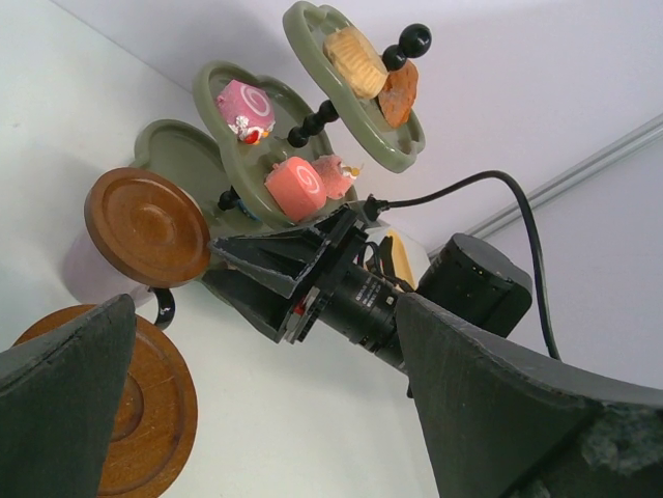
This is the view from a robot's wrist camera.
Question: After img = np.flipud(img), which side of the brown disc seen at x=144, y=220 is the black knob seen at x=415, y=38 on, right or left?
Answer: right

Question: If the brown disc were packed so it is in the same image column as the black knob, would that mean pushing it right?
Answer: yes

